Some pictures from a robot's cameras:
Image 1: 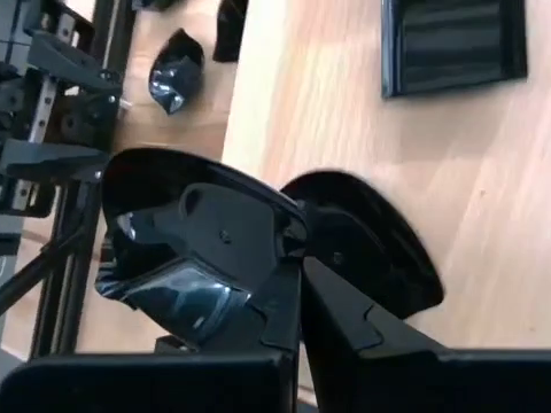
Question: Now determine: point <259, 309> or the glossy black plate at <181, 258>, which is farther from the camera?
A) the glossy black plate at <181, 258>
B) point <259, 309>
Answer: A

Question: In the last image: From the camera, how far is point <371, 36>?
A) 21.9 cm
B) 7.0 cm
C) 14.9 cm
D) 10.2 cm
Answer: A

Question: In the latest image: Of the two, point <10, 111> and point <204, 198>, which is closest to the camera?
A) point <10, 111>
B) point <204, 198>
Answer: B

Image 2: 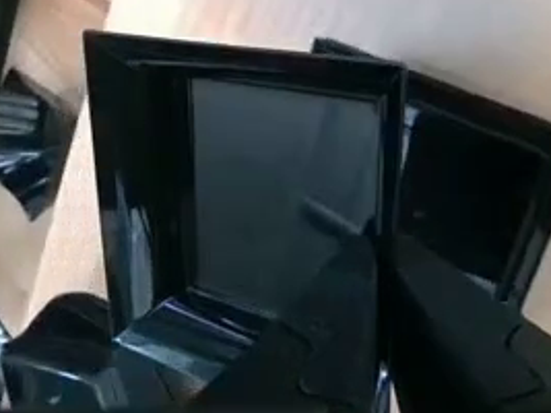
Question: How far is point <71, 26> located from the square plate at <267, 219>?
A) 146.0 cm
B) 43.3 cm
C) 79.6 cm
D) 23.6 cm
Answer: B

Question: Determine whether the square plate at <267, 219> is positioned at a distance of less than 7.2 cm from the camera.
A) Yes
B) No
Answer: B

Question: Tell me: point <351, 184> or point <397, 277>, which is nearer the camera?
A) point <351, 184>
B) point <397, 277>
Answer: B

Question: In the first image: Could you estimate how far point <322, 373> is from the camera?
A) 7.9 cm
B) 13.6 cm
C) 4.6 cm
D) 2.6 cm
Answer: A

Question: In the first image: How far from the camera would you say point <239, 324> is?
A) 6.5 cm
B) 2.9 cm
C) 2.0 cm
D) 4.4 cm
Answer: A

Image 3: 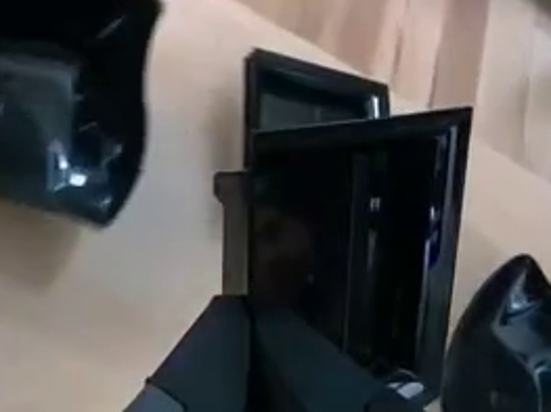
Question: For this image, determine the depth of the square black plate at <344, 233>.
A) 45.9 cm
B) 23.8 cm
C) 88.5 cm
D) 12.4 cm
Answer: D

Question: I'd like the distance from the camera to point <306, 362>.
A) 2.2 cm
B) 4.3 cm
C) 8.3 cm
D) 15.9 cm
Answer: C

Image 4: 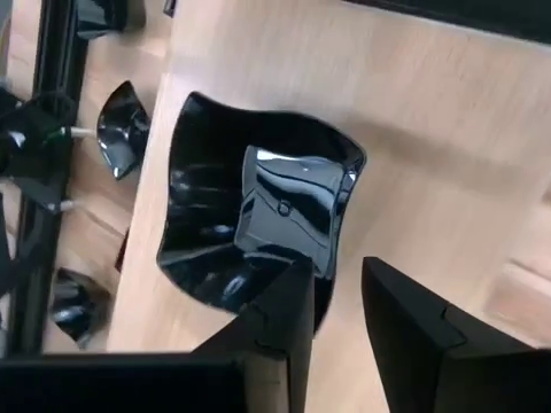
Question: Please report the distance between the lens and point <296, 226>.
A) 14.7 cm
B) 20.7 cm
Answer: A

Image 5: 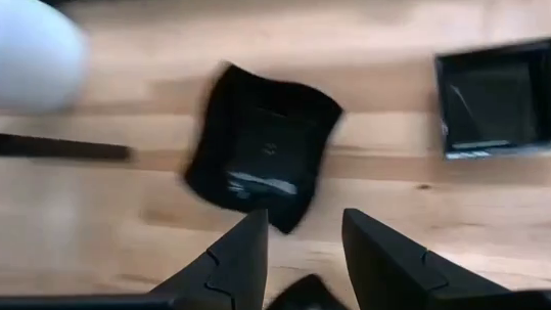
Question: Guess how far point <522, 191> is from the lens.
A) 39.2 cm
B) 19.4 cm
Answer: B

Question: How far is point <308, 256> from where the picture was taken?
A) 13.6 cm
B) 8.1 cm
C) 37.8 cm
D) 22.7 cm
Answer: D

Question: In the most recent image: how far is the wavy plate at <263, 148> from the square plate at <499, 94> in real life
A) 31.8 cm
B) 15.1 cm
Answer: B

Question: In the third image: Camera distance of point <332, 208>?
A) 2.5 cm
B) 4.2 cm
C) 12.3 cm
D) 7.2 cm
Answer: C

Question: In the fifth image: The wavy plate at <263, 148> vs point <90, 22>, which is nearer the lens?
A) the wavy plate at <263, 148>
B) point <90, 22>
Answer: A

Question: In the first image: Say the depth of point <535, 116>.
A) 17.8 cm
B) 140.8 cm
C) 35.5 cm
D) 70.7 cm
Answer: A

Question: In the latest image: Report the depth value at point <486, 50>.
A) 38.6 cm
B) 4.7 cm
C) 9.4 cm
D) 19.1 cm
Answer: D

